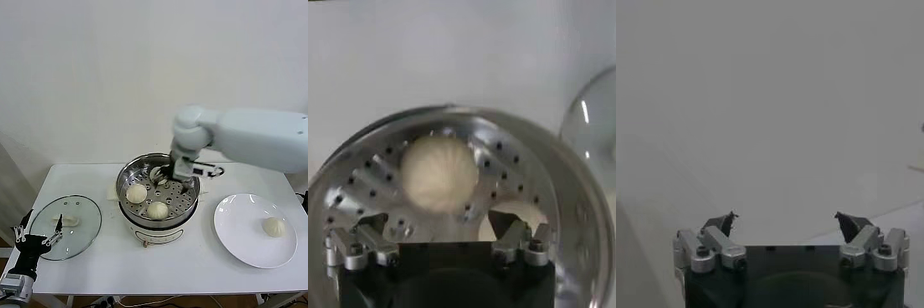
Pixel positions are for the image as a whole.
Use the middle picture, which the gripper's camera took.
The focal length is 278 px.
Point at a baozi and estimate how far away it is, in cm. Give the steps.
Position in the image: (439, 172)
Endpoints: (437, 213), (441, 135)
Apparent size = sqrt((441 - 437)**2 + (213 - 135)**2) = 78 px
Physical size ~ 7.3 cm
Distance from the camera = focal length * physical size / apparent size = 278 * 7.3 / 78 = 26.0 cm
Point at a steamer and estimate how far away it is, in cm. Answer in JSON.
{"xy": [564, 181], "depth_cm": 27.5}
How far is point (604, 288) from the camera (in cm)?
26.2
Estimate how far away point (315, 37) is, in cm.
37.7
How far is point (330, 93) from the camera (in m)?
0.392
